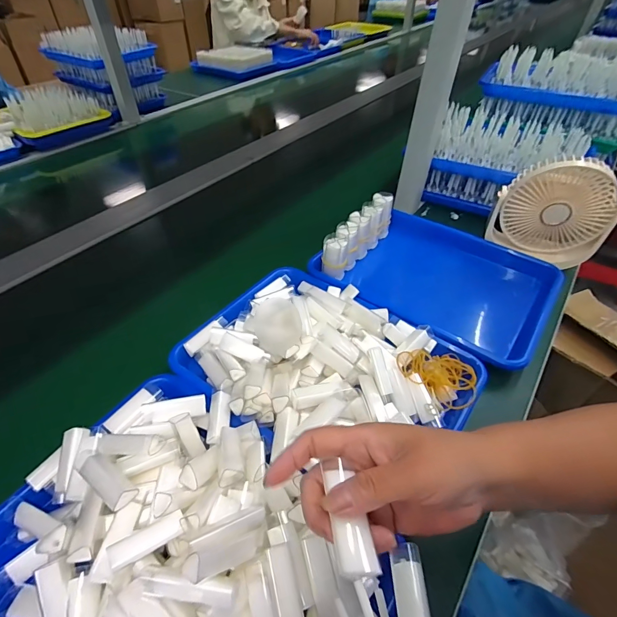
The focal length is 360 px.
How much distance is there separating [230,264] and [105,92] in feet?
2.324

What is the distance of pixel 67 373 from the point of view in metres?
0.938

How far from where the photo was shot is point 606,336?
0.767 m

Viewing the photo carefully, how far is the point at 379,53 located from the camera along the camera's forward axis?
2.357 metres

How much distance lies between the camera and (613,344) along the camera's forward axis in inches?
29.94

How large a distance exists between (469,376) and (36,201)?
1471 mm

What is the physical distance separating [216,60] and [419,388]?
5.120 feet

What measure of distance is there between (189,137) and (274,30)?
67.2 cm

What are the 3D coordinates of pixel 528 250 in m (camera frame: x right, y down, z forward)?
(0.373, -0.096, 0.635)

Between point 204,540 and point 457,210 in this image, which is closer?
point 204,540

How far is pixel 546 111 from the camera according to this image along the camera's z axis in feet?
2.625

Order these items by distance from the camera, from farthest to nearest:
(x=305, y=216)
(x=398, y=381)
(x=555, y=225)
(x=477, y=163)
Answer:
1. (x=305, y=216)
2. (x=477, y=163)
3. (x=555, y=225)
4. (x=398, y=381)

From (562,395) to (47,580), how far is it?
2.324 ft

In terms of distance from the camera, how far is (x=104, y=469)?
299 mm

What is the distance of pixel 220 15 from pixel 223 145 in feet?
2.023

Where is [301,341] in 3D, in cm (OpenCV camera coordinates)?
(-0.9, 4.0, 42.3)

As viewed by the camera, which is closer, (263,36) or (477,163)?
(477,163)

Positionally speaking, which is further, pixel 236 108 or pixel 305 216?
pixel 236 108

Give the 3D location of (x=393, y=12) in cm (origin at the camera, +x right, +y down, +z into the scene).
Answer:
(50.3, -177.8, 225.6)

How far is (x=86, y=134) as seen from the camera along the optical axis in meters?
1.027

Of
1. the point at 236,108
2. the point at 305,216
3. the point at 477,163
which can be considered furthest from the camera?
the point at 236,108

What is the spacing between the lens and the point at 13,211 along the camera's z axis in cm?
115.1

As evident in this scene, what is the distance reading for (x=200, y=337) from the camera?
17.91 inches
